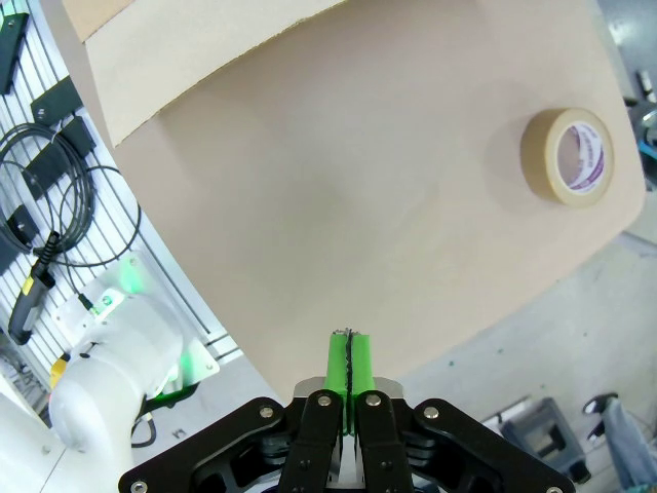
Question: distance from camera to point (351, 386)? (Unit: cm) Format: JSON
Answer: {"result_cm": 11.4}

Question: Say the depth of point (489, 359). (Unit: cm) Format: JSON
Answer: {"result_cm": 142.3}

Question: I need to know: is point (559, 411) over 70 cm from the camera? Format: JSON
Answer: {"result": true}

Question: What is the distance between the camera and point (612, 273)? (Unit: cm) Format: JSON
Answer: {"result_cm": 137.3}

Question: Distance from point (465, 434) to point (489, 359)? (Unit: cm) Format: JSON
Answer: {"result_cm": 152.9}

